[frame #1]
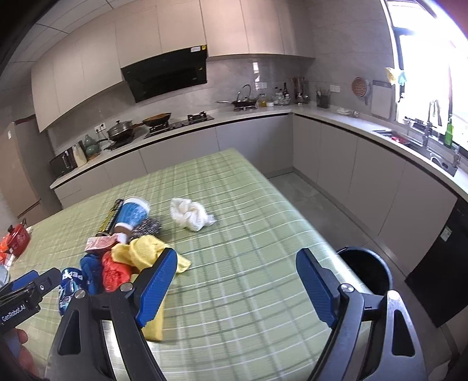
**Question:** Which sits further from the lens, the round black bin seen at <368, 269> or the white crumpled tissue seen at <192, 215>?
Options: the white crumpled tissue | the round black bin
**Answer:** the round black bin

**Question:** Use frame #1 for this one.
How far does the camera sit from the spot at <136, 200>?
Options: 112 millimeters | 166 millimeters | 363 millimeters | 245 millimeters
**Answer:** 363 millimeters

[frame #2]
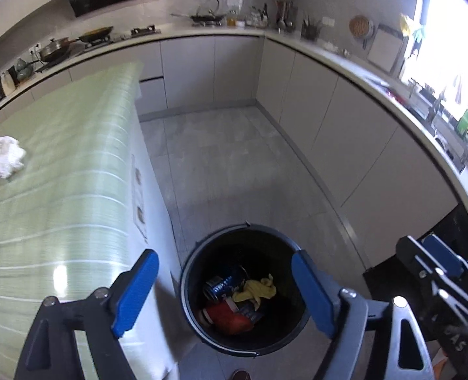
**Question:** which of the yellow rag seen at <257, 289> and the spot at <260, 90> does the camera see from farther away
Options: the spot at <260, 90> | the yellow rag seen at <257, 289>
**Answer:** the spot at <260, 90>

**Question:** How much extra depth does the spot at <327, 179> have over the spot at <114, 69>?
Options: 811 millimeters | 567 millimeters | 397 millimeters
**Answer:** 811 millimeters

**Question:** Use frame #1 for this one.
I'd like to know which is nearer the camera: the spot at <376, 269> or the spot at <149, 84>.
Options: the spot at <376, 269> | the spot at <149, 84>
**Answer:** the spot at <376, 269>

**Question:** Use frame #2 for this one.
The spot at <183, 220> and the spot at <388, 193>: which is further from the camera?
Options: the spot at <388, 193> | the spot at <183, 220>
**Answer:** the spot at <183, 220>

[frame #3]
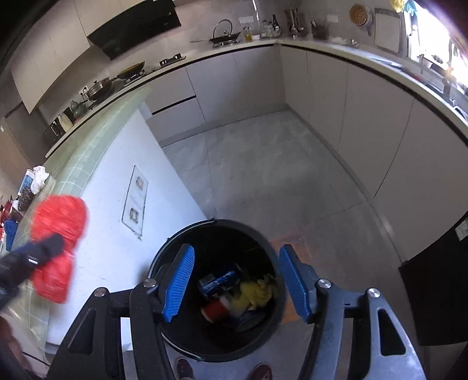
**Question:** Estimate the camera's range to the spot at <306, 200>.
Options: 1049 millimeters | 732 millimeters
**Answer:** 1049 millimeters

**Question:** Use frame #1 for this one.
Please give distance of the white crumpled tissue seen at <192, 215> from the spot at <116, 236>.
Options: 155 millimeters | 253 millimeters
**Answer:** 155 millimeters

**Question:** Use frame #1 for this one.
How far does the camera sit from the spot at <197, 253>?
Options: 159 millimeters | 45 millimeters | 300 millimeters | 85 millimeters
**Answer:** 300 millimeters

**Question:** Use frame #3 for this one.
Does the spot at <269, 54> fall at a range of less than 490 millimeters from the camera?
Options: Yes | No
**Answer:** No

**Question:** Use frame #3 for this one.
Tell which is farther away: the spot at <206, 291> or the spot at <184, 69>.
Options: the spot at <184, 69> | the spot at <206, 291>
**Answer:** the spot at <184, 69>

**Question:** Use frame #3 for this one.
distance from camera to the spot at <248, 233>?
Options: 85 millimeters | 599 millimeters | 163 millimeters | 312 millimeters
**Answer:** 312 millimeters

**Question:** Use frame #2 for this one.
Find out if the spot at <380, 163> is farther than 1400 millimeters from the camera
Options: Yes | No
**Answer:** No

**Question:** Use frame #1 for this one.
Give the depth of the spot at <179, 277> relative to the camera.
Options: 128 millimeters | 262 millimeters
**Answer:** 262 millimeters

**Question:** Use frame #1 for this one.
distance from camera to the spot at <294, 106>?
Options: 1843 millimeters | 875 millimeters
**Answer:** 1843 millimeters

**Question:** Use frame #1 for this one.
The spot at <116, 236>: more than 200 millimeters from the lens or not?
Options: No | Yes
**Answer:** Yes

